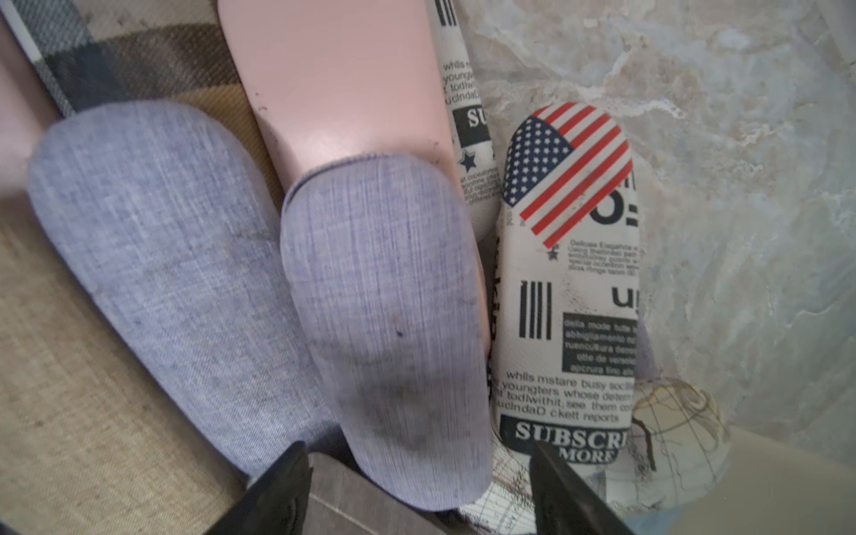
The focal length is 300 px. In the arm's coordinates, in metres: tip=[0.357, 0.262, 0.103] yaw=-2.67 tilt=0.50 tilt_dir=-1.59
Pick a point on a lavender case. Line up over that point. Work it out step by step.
Lavender case: pixel (384, 300)
Where the gripper would land: (406, 431)
Error right in the picture ~ -0.010 m
Error up in the picture ~ 0.046 m
Picture right, in the arm's axes = (cos(yaw), sin(yaw)) = (cos(-2.67), sin(-2.67)) = (-0.891, -0.454)
Picture up, in the arm's axes = (-sin(yaw), cos(yaw)) = (0.454, -0.891)
Move = error right * picture right + error up * picture up = -0.010 * (-0.891, -0.454) + 0.046 * (0.454, -0.891) = (0.030, -0.036) m
New position = tip + move = (0.357, 0.262) + (0.030, -0.036) = (0.387, 0.226) m
Length of the move = sqrt(0.030**2 + (-0.036)**2) = 0.047 m
Lined up already (within 0.02 m)? 0.047 >= 0.02, so no
